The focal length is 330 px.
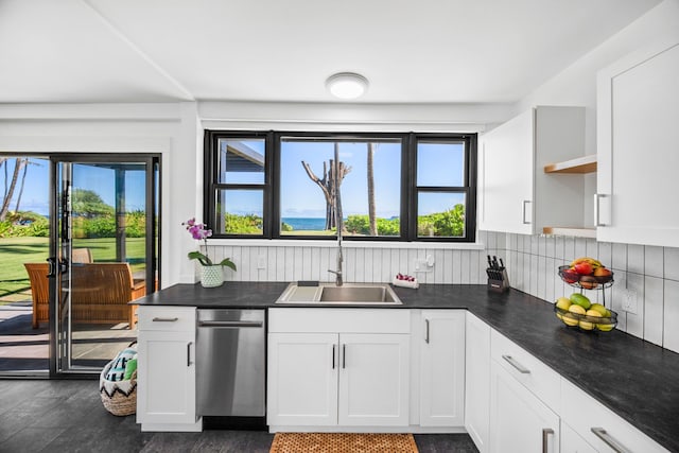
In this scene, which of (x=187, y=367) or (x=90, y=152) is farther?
(x=90, y=152)

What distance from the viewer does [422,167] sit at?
2883 millimetres

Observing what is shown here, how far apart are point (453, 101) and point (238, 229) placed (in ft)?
6.89

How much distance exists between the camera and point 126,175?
2.82 metres

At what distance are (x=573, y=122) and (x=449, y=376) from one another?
169 cm

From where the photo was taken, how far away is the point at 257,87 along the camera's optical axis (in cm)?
244

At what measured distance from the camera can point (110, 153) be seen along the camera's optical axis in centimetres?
281

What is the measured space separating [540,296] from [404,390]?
1.16 metres

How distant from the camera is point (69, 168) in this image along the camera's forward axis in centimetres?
282

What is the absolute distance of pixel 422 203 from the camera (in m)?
2.88

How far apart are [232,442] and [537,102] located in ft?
10.3

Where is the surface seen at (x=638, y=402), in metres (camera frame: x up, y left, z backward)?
(-0.55, -0.93, -1.03)

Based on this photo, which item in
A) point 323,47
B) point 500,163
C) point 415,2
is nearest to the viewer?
point 415,2

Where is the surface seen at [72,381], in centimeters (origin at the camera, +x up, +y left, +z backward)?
(-133, 230, -283)

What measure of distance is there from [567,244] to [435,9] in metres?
1.61

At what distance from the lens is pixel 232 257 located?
2.83 m

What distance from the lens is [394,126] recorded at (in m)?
2.79

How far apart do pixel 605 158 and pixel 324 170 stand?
1978 millimetres

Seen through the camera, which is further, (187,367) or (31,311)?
(31,311)

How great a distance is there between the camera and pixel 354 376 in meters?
2.13

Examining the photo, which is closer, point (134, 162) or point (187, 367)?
point (187, 367)

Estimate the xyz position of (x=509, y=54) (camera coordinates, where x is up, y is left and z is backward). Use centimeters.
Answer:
(101, -100, -193)

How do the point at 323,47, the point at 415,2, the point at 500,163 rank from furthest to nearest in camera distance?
1. the point at 500,163
2. the point at 323,47
3. the point at 415,2
